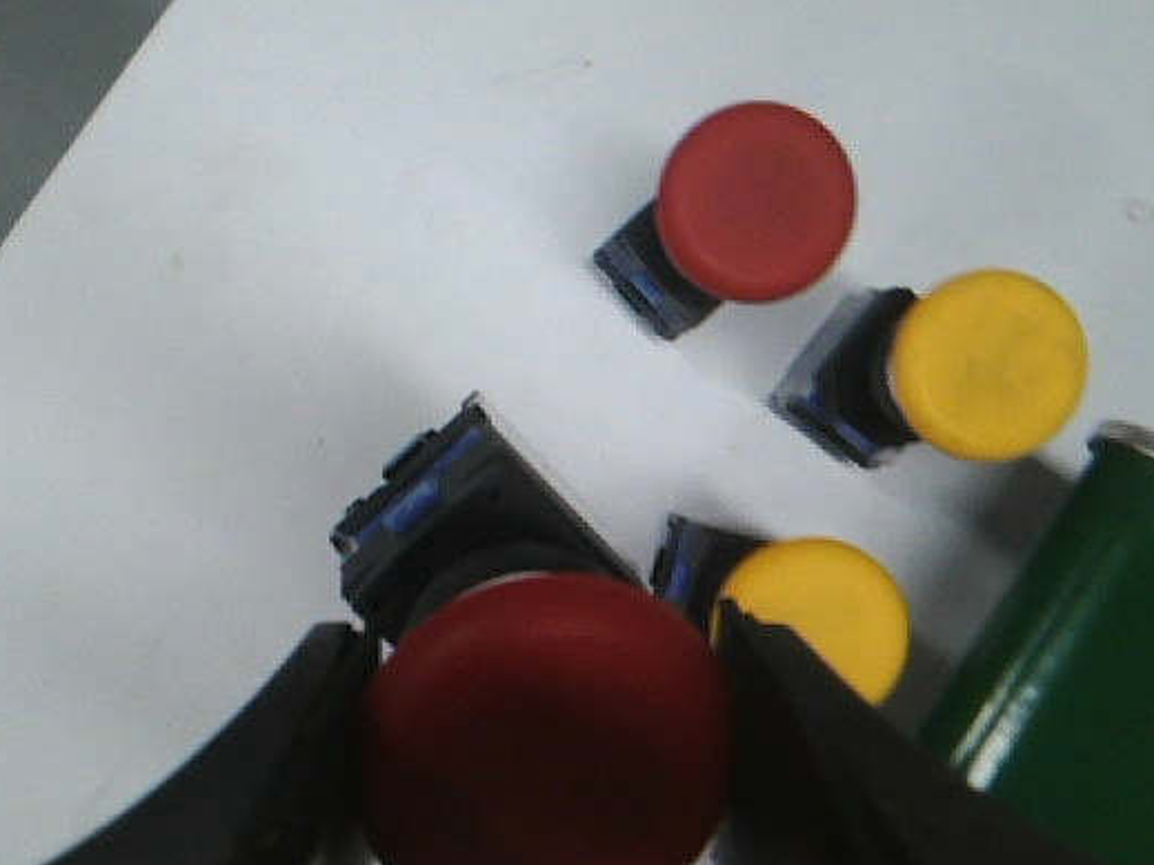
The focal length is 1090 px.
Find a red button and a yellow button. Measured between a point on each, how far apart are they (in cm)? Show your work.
Red button: pixel (754, 207), depth: about 20.6 cm
Yellow button: pixel (988, 352), depth: about 21.1 cm
Offset across the image: about 5.3 cm
Depth offset = 21.1 - 20.6 = 0.5 cm
Distance = sqrt(offset across the image^2 + depth offset^2) = sqrt(5.3^2 + 0.5^2) = 5.3 cm
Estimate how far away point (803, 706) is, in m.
0.100
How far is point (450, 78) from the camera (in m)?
0.272
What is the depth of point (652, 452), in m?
0.280
